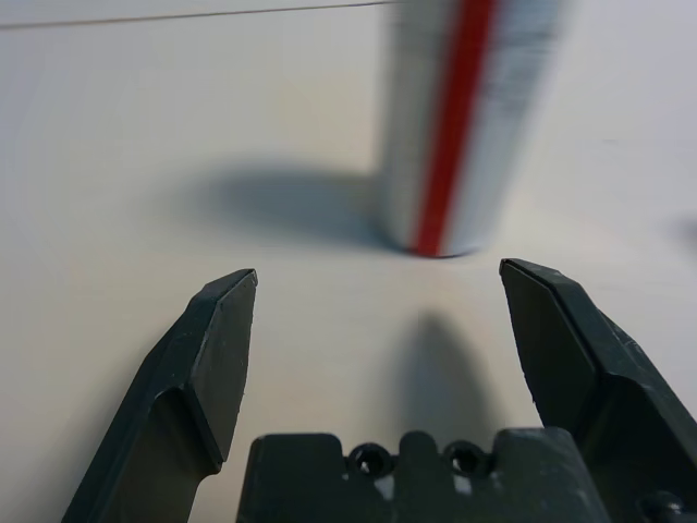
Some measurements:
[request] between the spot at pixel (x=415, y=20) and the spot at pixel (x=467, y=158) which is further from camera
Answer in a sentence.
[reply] The farther one is the spot at pixel (x=467, y=158).
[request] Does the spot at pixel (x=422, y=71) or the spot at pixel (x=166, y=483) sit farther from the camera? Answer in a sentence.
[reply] The spot at pixel (x=422, y=71) is further.
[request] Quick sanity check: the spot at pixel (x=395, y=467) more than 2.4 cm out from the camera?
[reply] Yes
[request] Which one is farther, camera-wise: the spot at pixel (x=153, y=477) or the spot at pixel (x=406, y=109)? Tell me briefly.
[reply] The spot at pixel (x=406, y=109).
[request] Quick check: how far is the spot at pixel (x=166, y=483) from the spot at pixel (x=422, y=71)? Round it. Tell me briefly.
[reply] About 12 cm.
